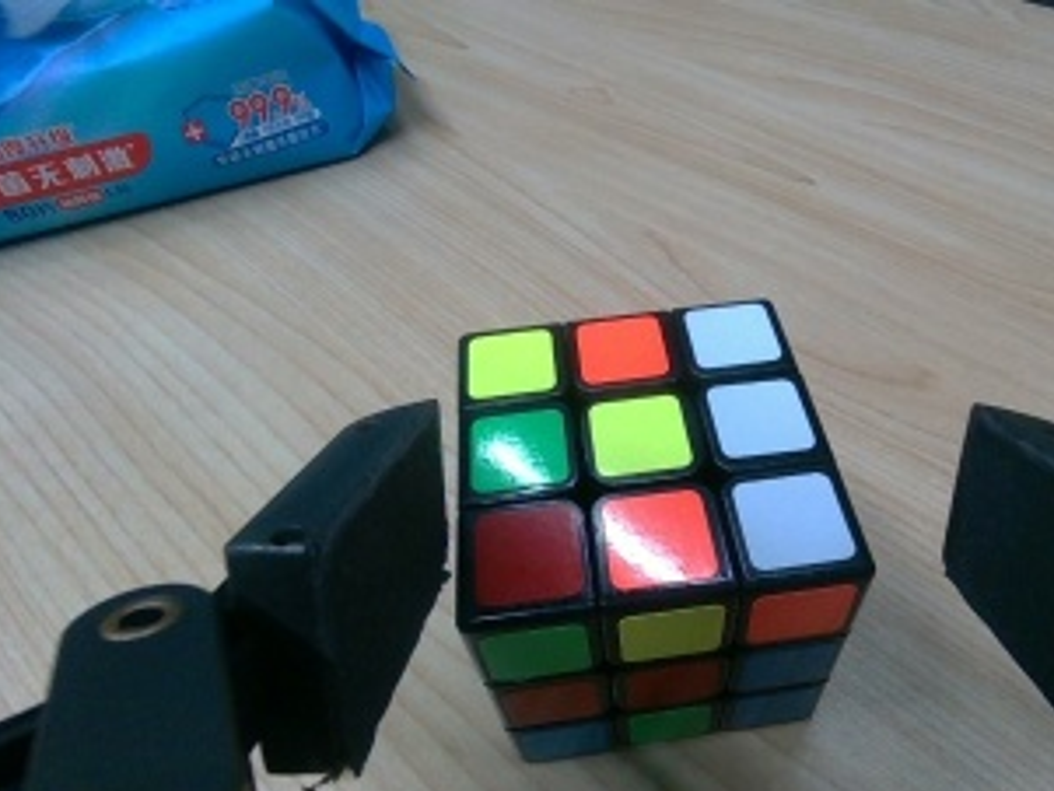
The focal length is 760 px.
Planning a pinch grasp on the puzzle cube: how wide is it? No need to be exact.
2in
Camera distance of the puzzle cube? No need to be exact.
3in
